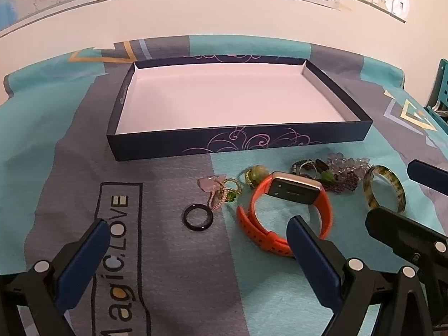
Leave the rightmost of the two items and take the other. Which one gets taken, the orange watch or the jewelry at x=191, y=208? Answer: the jewelry
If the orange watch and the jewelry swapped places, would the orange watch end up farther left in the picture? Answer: yes
